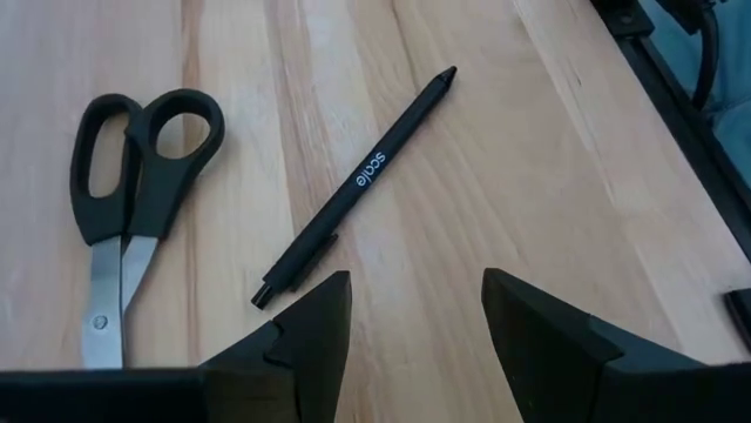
**Question:** With x increasing rightward, is the step dx from the image centre to the scissors positive?
**Answer:** no

**Question:** Which direction, right or left, would you tug the scissors to get it nearer the middle of the image?
**Answer:** right

